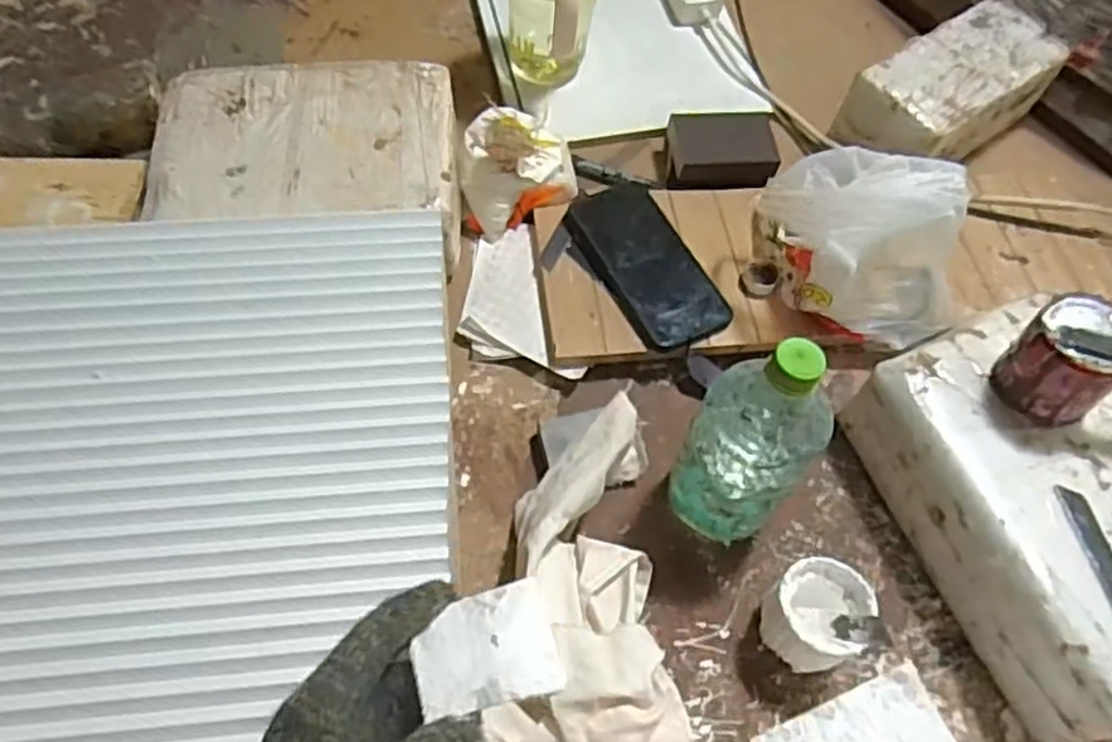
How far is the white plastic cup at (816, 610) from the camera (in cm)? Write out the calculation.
Edges: (760, 614), (878, 614)
Physical size across the line of sight ≈ 8.1 cm
Apparent size = 878 - 760 = 118 px
Focal length ≈ 790 px
Depth = focal length * physical size / apparent size = 790 * 8.1 / 118 = 54.2 cm
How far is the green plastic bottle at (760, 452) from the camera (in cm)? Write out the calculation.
Edges: (820, 347), (687, 526)
Physical size across the line of sight ≈ 15.3 cm
Apparent size = sqrt((820 - 687)^2 + (526 - 347)^2) = 223 px
Depth = focal length * physical size / apparent size = 790 * 15.3 / 223 = 54.2 cm
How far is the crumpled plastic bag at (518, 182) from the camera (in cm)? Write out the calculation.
Edges: (495, 105), (495, 241)
Physical size across the line of sight ≈ 12.8 cm
Apparent size = 241 - 105 = 136 px
Depth = focal length * physical size / apparent size = 790 * 12.8 / 136 = 74.4 cm
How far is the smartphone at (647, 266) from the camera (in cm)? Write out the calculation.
Edges: (595, 192), (700, 341)
Physical size across the line of sight ≈ 16.3 cm
Apparent size = sqrt((700 - 595)^2 + (341 - 192)^2) = 182 px
Depth = focal length * physical size / apparent size = 790 * 16.3 / 182 = 70.8 cm
